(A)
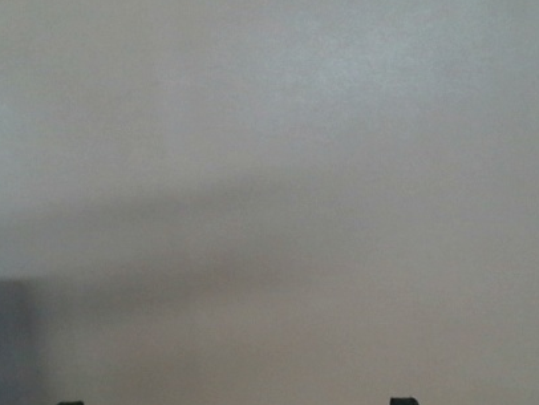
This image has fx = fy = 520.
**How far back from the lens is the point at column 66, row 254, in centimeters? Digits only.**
66.5

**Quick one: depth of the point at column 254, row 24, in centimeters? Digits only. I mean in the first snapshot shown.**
61.1

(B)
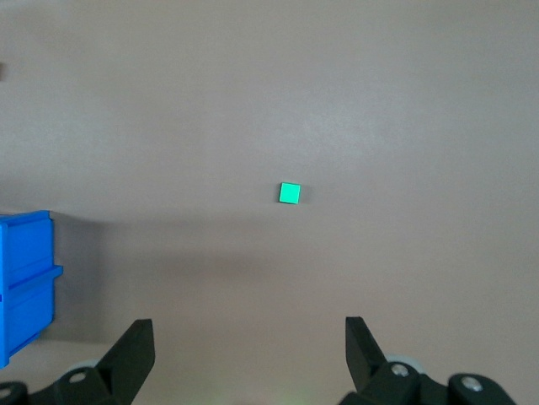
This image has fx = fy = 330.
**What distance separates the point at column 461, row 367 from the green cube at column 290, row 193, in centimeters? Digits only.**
52.7

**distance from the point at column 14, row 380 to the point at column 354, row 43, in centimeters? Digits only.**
100.8

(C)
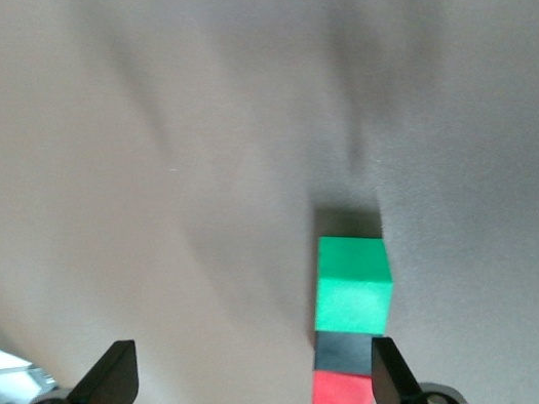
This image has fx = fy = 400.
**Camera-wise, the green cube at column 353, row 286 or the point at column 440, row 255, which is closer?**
green cube at column 353, row 286

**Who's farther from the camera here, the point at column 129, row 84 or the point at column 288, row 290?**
point at column 288, row 290

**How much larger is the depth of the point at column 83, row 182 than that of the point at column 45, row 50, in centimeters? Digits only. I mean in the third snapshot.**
3.3

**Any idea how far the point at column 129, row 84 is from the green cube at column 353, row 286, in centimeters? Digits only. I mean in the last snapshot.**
14.2

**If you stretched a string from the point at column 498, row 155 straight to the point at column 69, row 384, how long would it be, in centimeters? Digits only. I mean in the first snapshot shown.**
63.9

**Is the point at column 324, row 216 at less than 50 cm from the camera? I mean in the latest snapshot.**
Yes

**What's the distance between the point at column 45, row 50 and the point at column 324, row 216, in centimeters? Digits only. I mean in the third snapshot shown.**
15.7

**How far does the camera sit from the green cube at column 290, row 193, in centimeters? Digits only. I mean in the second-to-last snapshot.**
62.0

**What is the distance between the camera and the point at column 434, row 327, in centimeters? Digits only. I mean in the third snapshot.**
23.8

